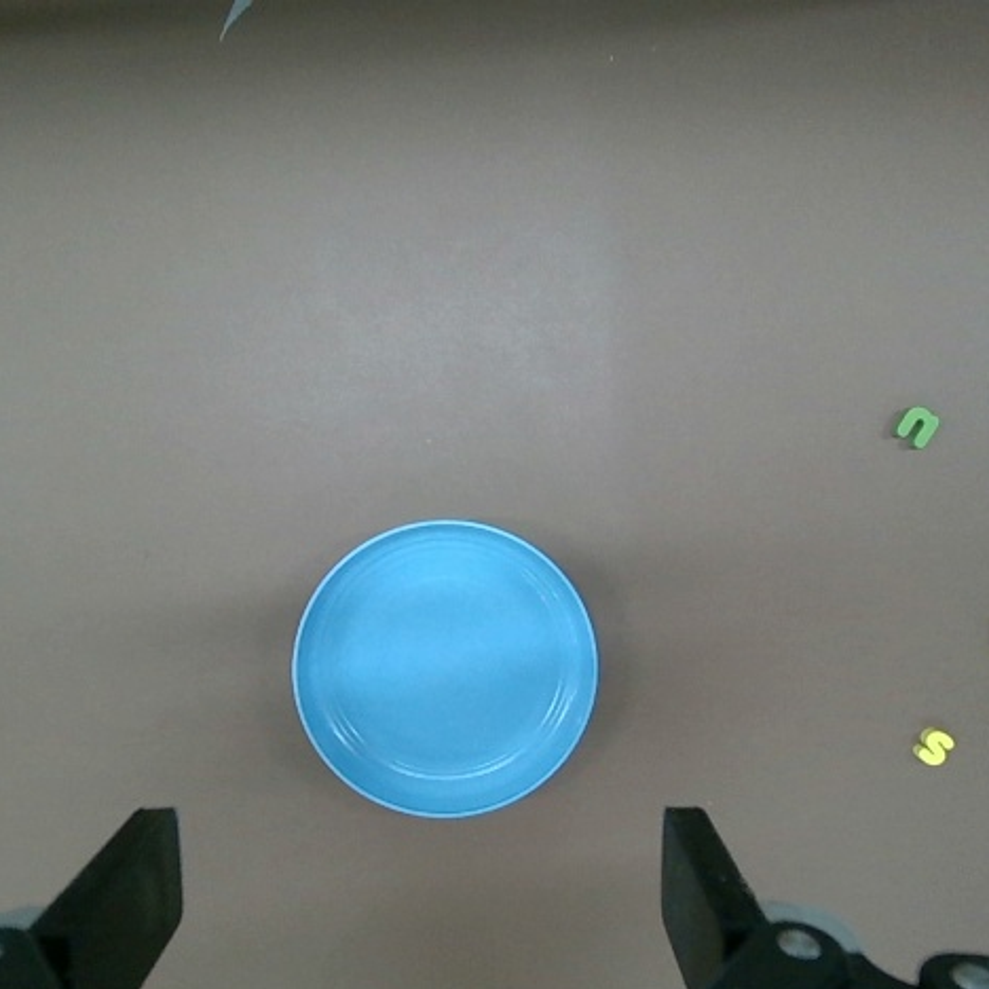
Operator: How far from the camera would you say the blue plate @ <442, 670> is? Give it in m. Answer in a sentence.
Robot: It's roughly 0.549 m from the lens.
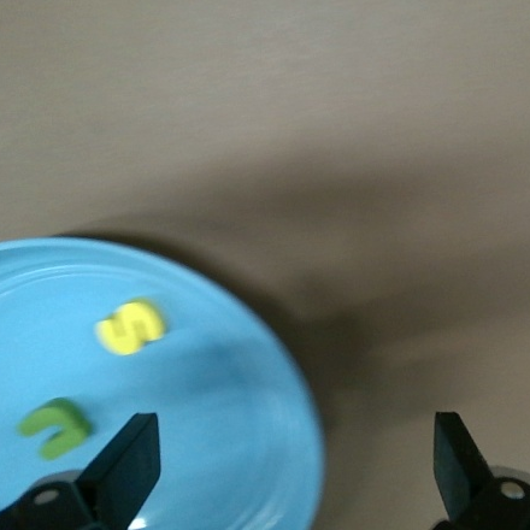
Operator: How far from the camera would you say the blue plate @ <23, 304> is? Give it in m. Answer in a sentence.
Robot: It's roughly 0.194 m from the lens.
